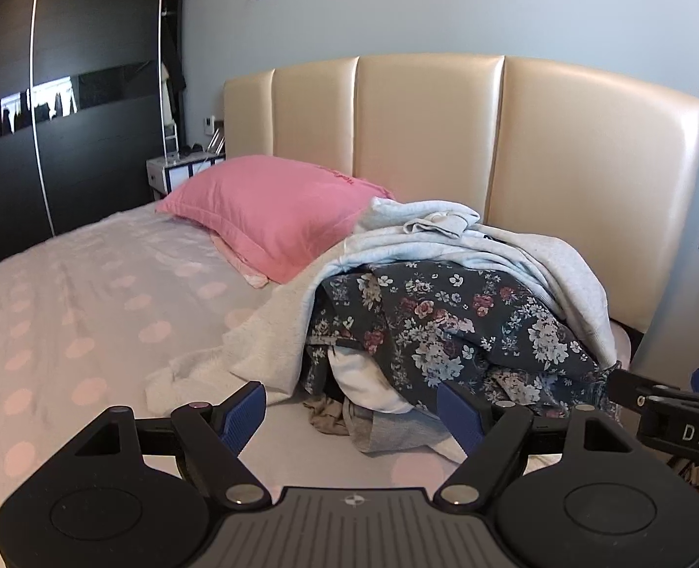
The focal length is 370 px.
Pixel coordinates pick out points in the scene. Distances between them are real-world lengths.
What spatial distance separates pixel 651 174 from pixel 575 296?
404 mm

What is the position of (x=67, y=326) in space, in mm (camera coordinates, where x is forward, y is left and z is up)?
(649, 642, -88)

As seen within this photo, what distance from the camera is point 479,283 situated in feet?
1.410

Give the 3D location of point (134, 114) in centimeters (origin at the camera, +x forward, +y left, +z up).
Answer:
(191.5, 140.2, 112.6)

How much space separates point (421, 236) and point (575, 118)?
19.05 inches

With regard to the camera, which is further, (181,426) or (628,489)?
(181,426)

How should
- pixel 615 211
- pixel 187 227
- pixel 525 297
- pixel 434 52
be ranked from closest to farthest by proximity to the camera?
1. pixel 525 297
2. pixel 615 211
3. pixel 434 52
4. pixel 187 227

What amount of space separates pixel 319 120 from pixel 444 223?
2.817 ft

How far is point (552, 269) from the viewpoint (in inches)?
16.90

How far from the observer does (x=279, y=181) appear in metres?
0.993

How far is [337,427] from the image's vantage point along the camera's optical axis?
46.0cm

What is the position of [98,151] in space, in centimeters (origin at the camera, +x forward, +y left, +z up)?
(183.2, 160.3, 87.1)

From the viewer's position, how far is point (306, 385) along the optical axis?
1.587 ft

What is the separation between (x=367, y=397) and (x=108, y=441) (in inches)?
15.14

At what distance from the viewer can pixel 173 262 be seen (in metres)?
0.925

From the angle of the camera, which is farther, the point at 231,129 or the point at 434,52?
the point at 231,129

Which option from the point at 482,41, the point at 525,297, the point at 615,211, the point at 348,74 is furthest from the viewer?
the point at 348,74

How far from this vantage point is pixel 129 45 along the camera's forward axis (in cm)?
167.4

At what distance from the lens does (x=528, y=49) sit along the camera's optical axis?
67.6 centimetres

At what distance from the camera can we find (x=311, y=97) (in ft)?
3.765

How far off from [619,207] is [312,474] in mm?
746

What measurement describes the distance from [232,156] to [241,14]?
0.769 meters
